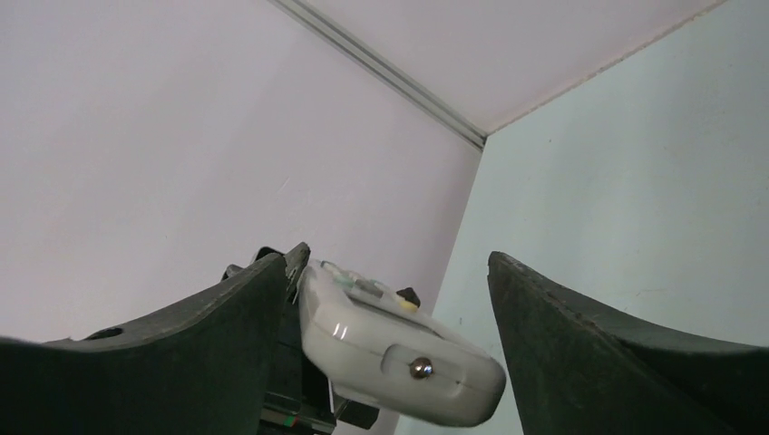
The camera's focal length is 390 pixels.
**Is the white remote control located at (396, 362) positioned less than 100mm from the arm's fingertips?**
yes

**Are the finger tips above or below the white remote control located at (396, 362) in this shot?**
above

